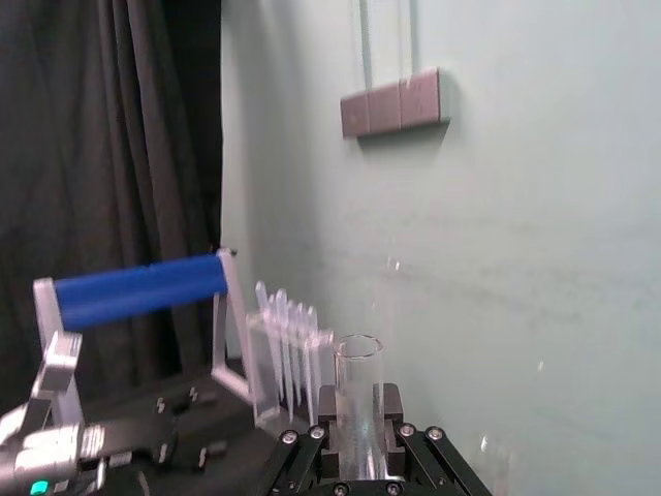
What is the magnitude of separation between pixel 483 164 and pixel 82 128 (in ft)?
3.34

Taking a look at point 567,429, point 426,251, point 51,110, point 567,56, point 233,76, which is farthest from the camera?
point 233,76

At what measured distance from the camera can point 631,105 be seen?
53.6 centimetres

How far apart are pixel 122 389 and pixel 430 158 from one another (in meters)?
1.04

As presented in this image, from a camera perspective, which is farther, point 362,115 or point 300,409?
point 362,115

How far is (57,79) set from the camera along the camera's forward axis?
1.07 meters

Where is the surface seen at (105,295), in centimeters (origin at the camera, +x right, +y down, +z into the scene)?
(-33.9, 6.0, 59.9)

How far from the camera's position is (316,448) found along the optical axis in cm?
14.1

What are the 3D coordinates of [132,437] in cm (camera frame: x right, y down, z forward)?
(-22.3, 20.2, 44.5)

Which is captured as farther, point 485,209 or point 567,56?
point 485,209

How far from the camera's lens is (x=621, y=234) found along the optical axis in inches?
22.35

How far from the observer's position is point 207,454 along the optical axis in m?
0.46

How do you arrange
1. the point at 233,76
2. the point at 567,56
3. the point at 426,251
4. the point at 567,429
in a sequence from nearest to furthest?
the point at 567,56, the point at 567,429, the point at 426,251, the point at 233,76

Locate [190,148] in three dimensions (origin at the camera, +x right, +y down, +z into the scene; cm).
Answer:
(-36.1, -26.6, 101.5)

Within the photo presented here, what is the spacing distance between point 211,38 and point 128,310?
3.208 ft

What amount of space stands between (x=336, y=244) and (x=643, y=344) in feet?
2.21

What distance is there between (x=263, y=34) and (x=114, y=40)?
1.299 feet

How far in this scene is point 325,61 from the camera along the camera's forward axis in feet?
3.23

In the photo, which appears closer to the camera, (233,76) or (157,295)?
(157,295)

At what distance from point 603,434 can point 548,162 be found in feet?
1.42

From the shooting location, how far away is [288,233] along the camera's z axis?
1231 millimetres

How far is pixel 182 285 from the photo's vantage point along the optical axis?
0.68 meters

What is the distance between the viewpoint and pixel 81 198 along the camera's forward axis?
1.09m
